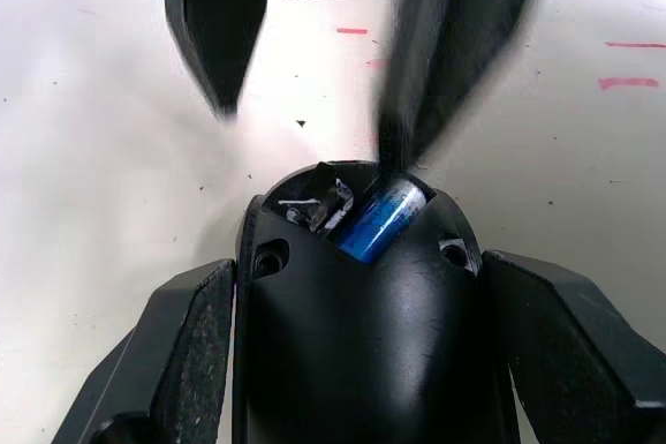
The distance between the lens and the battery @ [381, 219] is 0.098m.
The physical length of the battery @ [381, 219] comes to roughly 0.021m.
